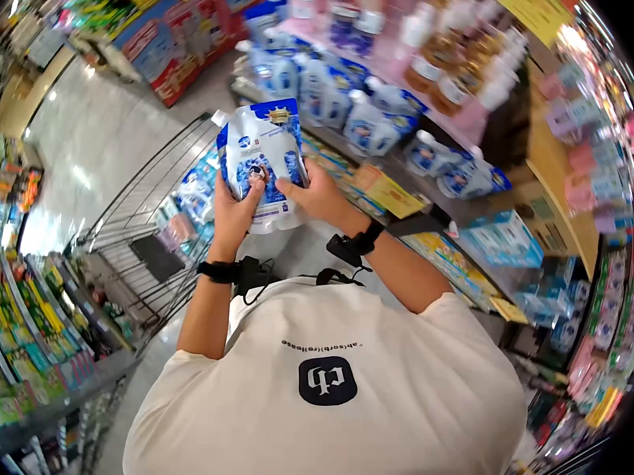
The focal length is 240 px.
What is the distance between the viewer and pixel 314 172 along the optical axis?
1.293ft

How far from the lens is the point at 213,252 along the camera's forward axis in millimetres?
383

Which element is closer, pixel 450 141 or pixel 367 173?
pixel 450 141

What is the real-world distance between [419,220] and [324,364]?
63.0cm

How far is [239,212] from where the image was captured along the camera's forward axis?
0.382 m

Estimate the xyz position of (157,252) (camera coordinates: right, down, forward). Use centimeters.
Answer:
(-65.7, 6.3, 85.3)

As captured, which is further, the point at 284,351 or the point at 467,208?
the point at 467,208

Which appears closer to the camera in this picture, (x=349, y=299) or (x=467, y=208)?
(x=349, y=299)

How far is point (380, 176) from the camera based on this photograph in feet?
2.164

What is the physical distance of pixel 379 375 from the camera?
214 millimetres

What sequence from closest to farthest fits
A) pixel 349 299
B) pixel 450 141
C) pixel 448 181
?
pixel 349 299, pixel 450 141, pixel 448 181

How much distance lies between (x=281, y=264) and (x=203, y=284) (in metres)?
1.065

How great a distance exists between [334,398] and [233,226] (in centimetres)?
30.0

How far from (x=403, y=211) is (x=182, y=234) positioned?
2.788 ft

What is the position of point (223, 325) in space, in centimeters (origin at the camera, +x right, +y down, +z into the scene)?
(-16.8, 16.2, 39.9)

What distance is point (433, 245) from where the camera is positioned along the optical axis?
2.903 ft

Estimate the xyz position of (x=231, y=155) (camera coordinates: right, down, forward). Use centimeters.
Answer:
(-14.1, -13.7, 37.2)

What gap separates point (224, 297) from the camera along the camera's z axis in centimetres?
39.5

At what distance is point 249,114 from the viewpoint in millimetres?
369

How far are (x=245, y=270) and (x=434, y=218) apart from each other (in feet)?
1.857

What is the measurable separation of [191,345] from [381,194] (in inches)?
25.70

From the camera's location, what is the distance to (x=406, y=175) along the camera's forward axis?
2.154 feet

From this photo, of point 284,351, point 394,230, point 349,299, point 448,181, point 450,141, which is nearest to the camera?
point 284,351
